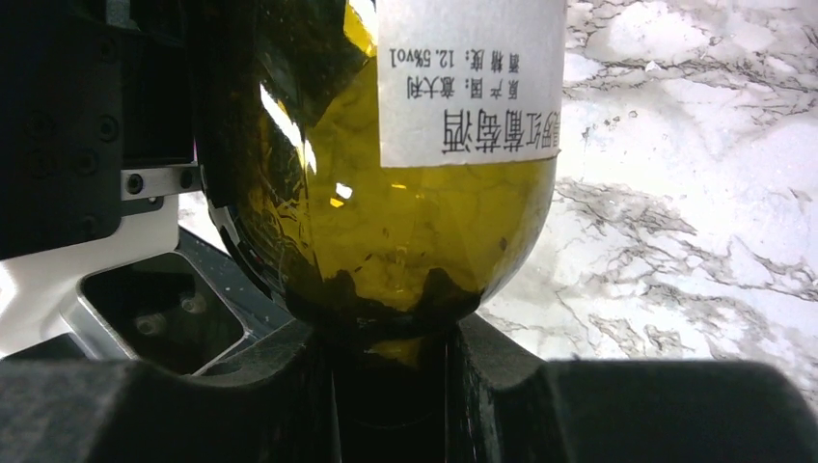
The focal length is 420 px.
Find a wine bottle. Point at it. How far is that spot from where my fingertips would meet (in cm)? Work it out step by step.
Where the fingertips would meet: pixel (396, 287), depth ≈ 14.9 cm
Wine bottle: pixel (376, 105), depth ≈ 7.2 cm
Ahead = object depth - fingertip depth = 7.2 - 14.9 = -7.7 cm
Right of the fingertips ≈ -0.1 cm
Down from the fingertips ≈ -4.1 cm
Total distance = √(ahead² + right² + down²) = √((-7.7)² + (-0.1)² + (-4.1)²) = 8.7 cm
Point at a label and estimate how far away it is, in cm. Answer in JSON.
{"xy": [470, 52], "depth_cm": 7.3}
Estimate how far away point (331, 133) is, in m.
0.075
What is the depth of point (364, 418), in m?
0.108
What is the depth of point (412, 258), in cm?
8.2
